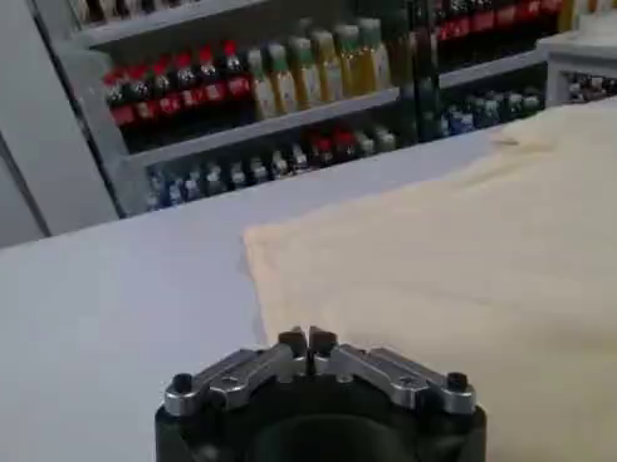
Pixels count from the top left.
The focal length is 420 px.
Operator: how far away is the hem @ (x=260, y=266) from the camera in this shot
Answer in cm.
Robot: 39.1
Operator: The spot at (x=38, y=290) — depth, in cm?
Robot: 43.7
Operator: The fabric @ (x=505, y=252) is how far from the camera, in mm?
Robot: 337
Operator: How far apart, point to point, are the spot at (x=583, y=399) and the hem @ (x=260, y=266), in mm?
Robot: 260
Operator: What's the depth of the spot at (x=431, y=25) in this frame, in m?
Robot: 1.164
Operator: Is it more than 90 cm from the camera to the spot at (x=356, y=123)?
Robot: yes
